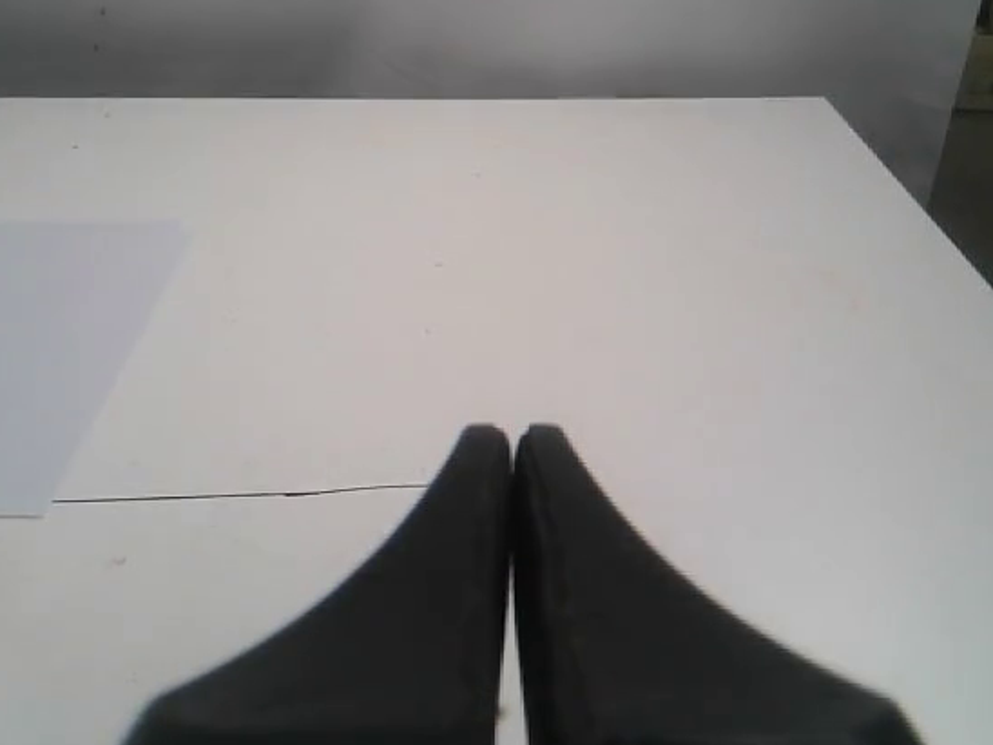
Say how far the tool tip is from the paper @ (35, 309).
roughly 0.398 m
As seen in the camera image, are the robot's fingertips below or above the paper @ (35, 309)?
below
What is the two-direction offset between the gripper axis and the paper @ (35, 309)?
0.226 m left / 0.094 m down
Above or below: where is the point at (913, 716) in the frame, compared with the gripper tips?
below
